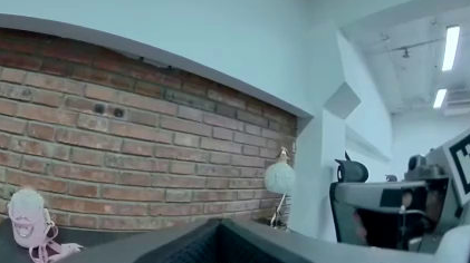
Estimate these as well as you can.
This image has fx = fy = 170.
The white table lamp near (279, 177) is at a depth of 62.4 centimetres.
